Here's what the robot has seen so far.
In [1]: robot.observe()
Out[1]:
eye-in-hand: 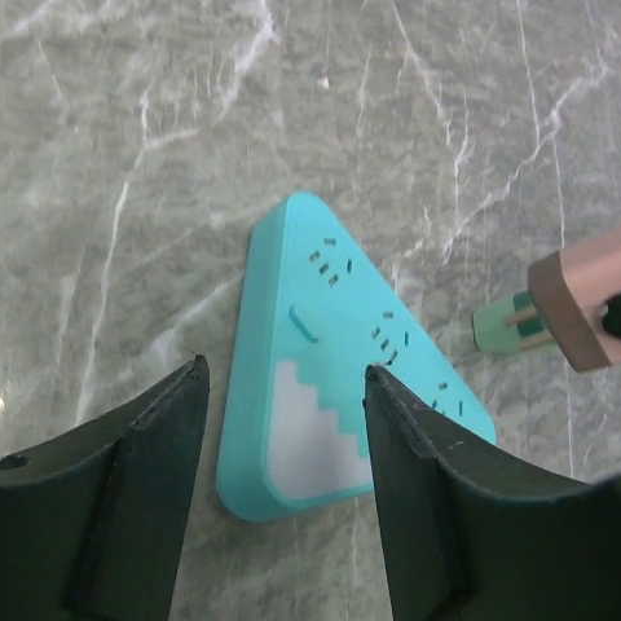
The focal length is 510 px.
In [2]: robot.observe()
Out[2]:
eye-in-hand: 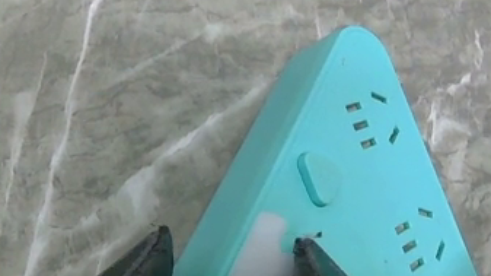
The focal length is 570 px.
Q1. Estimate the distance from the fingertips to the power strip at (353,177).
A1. 4.8 cm.

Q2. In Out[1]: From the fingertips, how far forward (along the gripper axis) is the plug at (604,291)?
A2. 3.0 cm.

